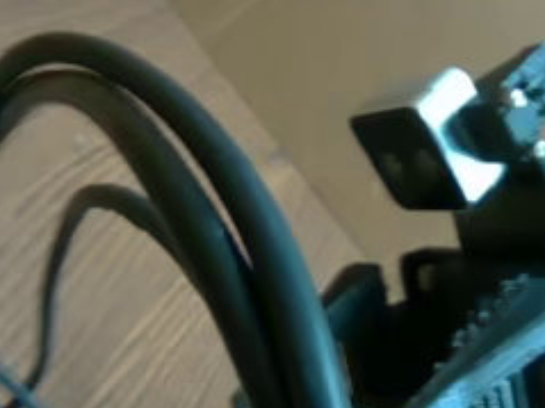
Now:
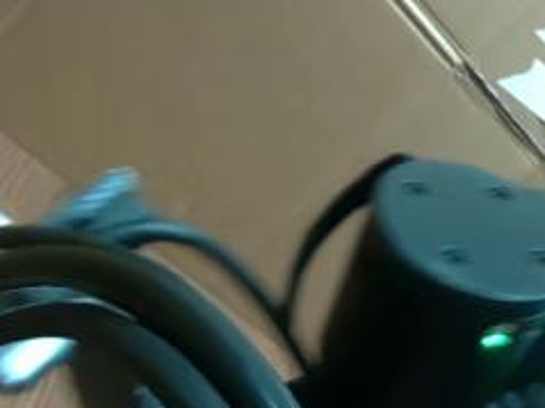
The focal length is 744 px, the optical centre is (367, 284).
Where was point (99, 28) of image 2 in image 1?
[345, 8]
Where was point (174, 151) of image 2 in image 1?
hidden
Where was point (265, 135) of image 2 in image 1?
hidden
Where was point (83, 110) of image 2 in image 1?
[311, 82]
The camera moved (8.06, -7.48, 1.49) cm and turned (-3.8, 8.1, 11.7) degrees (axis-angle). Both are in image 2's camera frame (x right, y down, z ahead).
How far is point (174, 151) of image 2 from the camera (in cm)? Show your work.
Match in image 1: hidden, so can't triangulate
Depth by eye ≈ 90.4 cm
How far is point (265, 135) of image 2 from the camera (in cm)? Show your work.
Match in image 1: hidden, so can't triangulate
Depth by eye ≈ 90.3 cm
